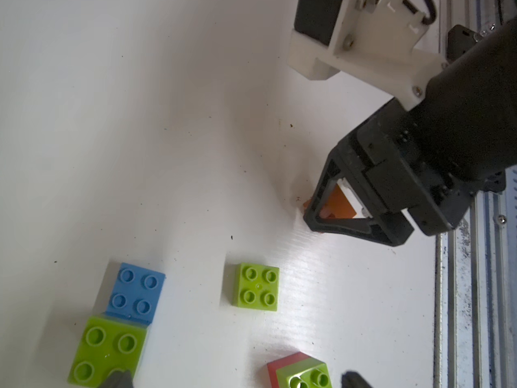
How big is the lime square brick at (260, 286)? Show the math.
True size ~ 3.4 cm
Edge pixels: (235, 284), (278, 289)
Apparent size = sqrt((278 - 235)**2 + (289 - 284)**2) = 43 px
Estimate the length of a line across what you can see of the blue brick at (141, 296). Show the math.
True size ~ 3.1 cm
Edge pixels: (113, 288), (158, 301)
Apparent size = sqrt((158 - 113)**2 + (301 - 288)**2) = 47 px
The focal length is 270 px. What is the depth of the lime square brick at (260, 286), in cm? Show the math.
Distance = focal length * true size / apparent size = 270 * 3.4 / 43 = 21.3 cm
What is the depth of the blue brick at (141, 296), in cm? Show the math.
Distance = focal length * true size / apparent size = 270 * 3.1 / 47 = 17.8 cm
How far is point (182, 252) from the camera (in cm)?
21.8
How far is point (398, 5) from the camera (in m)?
0.149
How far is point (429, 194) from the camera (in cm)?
13.8
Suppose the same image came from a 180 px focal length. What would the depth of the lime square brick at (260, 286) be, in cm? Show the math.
Distance = focal length * true size / apparent size = 180 * 3.4 / 43 = 14.2 cm
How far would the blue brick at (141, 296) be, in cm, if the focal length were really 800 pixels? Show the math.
Distance = focal length * true size / apparent size = 800 * 3.1 / 47 = 52.8 cm
